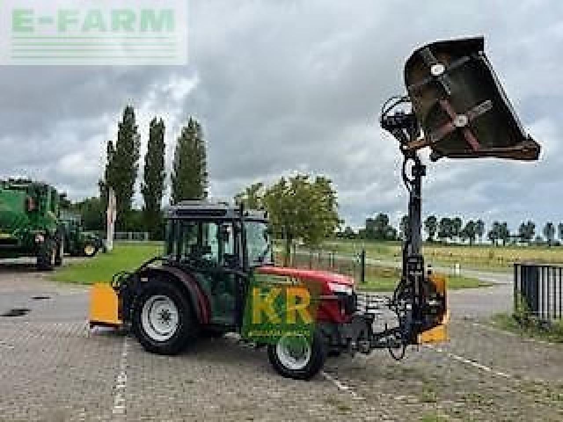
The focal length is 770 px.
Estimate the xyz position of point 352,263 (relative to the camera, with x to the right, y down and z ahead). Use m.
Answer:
(3.26, 2.42, 35.28)

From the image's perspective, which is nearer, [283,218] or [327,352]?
[327,352]

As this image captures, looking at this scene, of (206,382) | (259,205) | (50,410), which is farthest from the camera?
(259,205)

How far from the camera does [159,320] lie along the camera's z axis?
456 inches

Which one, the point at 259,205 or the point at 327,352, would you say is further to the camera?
the point at 259,205

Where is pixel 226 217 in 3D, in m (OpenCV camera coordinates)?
(-0.79, 0.09, 11.20)

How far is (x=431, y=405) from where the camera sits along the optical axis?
8.67 meters

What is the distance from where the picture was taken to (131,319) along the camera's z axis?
11.8 metres

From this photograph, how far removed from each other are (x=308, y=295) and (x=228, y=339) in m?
2.99

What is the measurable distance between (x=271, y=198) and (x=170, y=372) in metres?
31.3

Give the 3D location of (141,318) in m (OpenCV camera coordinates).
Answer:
(-2.10, 1.62, 11.59)

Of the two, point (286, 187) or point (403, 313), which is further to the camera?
point (286, 187)

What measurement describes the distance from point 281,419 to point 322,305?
240cm

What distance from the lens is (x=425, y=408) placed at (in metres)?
8.54

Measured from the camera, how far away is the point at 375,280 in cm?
3142

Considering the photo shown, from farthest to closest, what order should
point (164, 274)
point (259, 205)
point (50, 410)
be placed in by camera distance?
point (259, 205) > point (164, 274) > point (50, 410)

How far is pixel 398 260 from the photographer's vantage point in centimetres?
1295

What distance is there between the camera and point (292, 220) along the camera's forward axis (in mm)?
40469

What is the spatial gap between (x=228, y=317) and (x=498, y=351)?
498 centimetres

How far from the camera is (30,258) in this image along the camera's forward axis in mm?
31688

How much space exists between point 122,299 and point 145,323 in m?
0.86

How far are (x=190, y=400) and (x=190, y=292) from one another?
105 inches

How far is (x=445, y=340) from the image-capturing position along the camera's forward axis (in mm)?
12266
